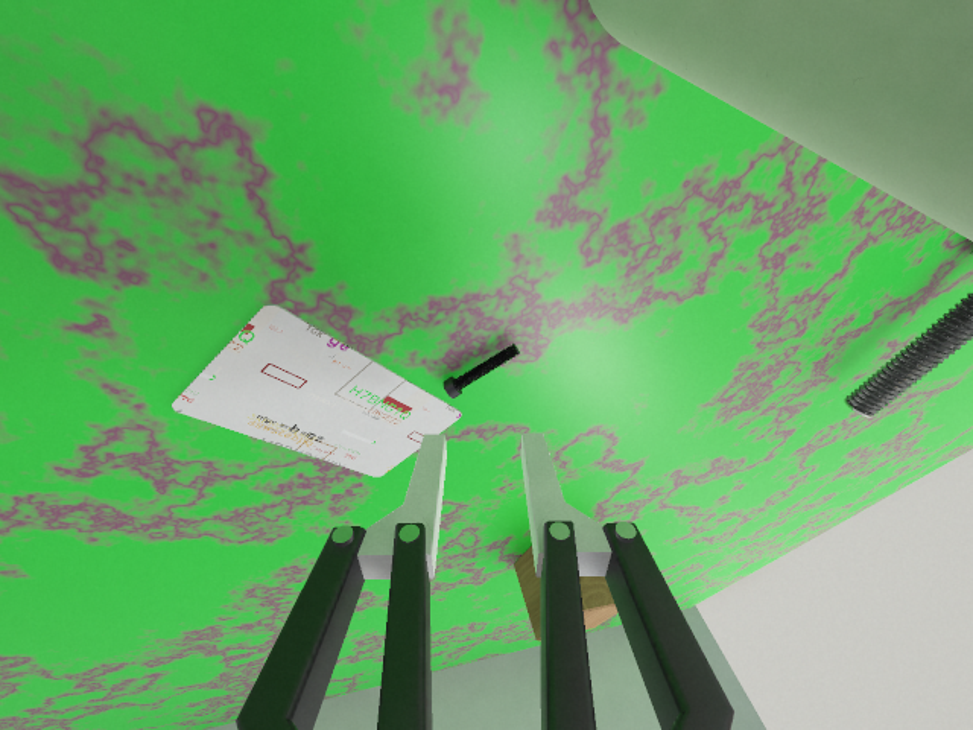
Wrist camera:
whats the distance gripper tips -> the bolt at (915, 359) Around 0.234 metres, I'd say.
Report the depth value at the bolt at (478, 371). It's about 0.143 metres away.
How much approach distance remains between the fingertips and the spot at (221, 263)? Something like 0.006 metres.
How far to go forward till I'm level with the card at (313, 396)? About 0.019 metres, forward only.
